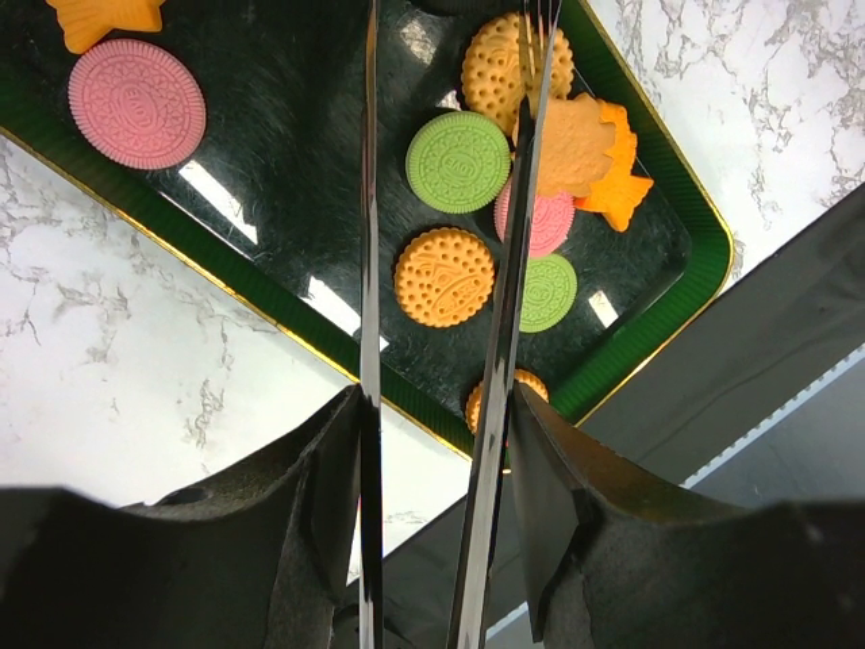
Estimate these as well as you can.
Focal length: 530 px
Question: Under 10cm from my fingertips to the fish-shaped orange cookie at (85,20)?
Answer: No

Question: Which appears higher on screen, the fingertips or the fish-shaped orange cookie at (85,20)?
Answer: The fish-shaped orange cookie at (85,20)

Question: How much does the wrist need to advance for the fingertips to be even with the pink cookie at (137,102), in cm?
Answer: 10.4

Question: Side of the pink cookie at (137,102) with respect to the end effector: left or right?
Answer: left

